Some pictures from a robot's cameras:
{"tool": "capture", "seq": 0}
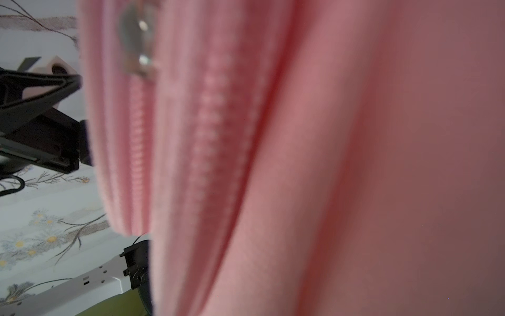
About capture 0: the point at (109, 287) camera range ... 390 mm
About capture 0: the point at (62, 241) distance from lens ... 674 mm
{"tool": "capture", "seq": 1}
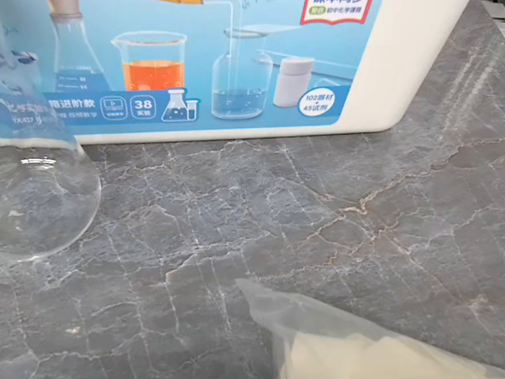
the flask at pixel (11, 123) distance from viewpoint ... 185 mm
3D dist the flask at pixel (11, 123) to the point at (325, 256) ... 152 mm
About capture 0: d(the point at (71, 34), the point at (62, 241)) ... 682 mm
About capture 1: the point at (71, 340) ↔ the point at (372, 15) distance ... 186 mm
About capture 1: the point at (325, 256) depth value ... 224 mm
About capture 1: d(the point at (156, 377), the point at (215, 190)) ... 96 mm
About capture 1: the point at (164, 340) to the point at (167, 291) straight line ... 21 mm
